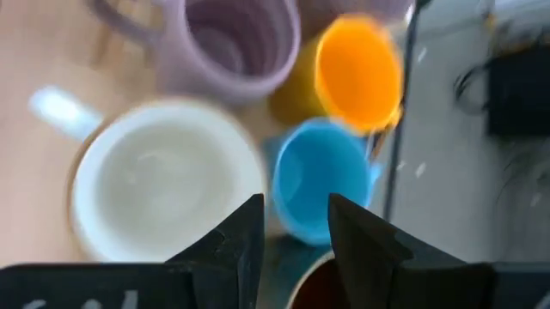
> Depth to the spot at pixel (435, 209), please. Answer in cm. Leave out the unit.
175.2
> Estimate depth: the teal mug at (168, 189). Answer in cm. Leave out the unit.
25.6
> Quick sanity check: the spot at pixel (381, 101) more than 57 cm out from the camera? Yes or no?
no
